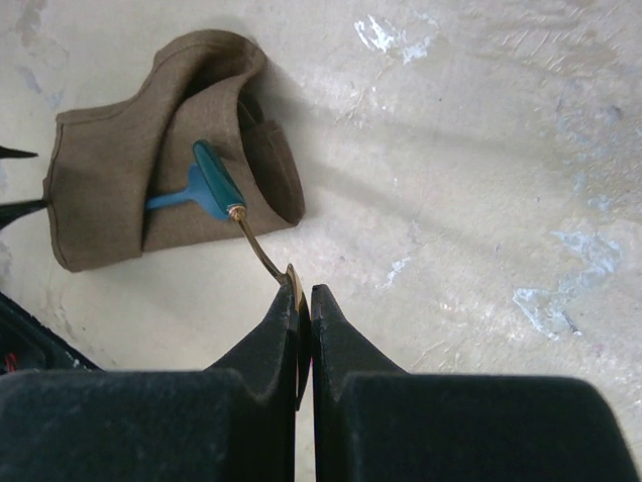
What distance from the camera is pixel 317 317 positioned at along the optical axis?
109 mm

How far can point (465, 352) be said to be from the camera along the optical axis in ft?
0.839

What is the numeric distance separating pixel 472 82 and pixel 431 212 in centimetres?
7.1

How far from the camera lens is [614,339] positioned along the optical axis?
0.717ft

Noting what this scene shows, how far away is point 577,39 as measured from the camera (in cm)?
20.2

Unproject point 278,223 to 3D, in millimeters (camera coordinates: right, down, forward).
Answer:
(-27, -11, 277)

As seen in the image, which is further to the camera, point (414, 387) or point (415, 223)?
point (415, 223)

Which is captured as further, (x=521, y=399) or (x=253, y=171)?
(x=253, y=171)

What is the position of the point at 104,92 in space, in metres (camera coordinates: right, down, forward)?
(-0.178, -0.122, 0.355)

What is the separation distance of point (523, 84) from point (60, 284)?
451mm

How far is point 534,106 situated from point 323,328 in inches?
6.93

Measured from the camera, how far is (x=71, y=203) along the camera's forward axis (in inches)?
14.50

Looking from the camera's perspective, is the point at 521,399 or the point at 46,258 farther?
the point at 46,258

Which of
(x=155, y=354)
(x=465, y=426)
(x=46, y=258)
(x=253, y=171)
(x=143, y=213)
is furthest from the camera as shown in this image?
(x=46, y=258)

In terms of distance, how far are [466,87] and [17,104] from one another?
1.373ft

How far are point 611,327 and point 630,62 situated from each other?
0.124 meters

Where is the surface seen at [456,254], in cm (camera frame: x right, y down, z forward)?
(7.6, 0.7, 24.7)

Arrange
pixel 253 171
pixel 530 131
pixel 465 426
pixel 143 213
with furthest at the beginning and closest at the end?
pixel 143 213 > pixel 253 171 > pixel 530 131 > pixel 465 426

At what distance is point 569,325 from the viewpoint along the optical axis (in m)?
0.227

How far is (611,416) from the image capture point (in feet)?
0.108

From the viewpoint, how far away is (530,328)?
0.237 meters

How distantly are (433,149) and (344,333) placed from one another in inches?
6.67

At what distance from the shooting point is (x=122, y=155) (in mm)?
304
